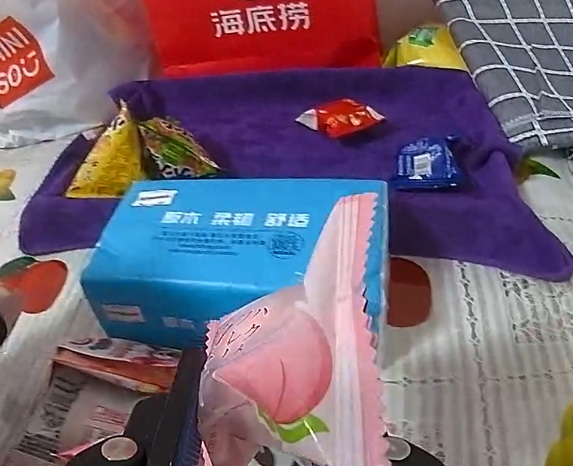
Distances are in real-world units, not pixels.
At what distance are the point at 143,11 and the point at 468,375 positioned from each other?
19.27 inches

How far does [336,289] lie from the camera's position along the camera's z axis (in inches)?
3.15

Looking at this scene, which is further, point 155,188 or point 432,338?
point 155,188

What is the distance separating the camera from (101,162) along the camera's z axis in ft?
1.067

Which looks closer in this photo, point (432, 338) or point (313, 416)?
point (313, 416)

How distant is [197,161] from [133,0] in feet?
0.885

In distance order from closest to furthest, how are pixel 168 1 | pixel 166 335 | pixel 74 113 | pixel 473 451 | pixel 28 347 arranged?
pixel 473 451 < pixel 166 335 < pixel 28 347 < pixel 168 1 < pixel 74 113

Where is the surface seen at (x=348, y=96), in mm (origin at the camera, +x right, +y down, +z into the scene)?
(60, -130, 427)

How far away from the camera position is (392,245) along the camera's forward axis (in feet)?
0.926

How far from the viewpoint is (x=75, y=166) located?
35.2 centimetres

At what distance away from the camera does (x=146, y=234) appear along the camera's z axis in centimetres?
23.6

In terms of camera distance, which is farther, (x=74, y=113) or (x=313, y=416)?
(x=74, y=113)

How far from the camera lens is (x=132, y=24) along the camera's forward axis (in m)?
0.454

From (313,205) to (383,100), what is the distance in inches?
8.95

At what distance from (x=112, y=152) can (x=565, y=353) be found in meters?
0.332

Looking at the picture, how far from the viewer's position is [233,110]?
0.449 m

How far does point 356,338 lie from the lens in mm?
75

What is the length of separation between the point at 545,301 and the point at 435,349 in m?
0.079

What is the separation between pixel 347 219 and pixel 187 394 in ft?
0.156

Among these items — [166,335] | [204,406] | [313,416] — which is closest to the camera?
[313,416]

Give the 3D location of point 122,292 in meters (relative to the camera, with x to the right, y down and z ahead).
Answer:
(-0.082, 0.030, 0.222)

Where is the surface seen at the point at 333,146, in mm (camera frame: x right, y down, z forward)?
(40, -71, 381)

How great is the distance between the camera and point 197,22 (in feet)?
1.376
